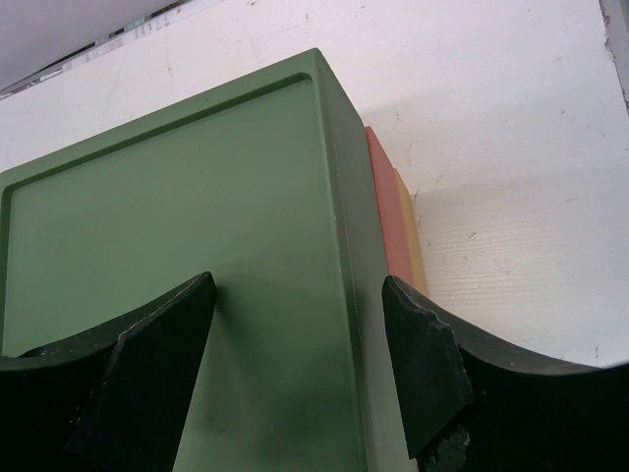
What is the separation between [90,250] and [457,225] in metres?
0.273

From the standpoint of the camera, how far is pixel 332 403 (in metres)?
0.122

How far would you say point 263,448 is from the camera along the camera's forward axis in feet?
0.424

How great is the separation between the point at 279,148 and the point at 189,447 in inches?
4.57

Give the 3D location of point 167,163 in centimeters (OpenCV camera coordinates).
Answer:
(-6.5, -3.4, 16.9)

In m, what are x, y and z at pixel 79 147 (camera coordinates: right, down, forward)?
(-0.119, -0.047, 0.192)

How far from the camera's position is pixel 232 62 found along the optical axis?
45.3 cm

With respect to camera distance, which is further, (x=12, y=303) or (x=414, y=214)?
(x=414, y=214)

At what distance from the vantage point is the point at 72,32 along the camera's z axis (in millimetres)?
574

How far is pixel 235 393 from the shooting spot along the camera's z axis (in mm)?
137

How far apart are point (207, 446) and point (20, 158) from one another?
2.136 ft

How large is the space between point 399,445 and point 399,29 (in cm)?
37.3

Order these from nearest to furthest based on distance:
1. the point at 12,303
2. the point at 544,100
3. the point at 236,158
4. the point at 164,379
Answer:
the point at 164,379 < the point at 236,158 < the point at 12,303 < the point at 544,100

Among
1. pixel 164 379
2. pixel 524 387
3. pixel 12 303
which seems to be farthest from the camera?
pixel 12 303

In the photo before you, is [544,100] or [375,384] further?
[544,100]

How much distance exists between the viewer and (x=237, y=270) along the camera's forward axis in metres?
0.145

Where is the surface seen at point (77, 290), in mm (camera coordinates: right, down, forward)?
(-111, 23, 179)

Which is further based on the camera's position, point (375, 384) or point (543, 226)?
point (543, 226)

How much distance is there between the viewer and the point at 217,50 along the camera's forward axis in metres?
0.466

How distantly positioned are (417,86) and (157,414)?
353 mm

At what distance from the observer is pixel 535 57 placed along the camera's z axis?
12.84 inches

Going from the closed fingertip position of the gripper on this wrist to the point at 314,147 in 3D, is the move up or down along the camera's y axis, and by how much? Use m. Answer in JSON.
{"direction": "up", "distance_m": 0.051}

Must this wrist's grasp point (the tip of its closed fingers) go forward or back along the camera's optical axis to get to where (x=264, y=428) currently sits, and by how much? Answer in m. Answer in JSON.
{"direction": "back", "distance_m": 0.019}

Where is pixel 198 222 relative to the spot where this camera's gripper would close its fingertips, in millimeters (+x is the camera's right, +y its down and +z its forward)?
(-41, -24, 6)

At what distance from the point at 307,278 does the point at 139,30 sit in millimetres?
577

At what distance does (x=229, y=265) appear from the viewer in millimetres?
146

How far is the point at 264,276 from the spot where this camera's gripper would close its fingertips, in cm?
1.6
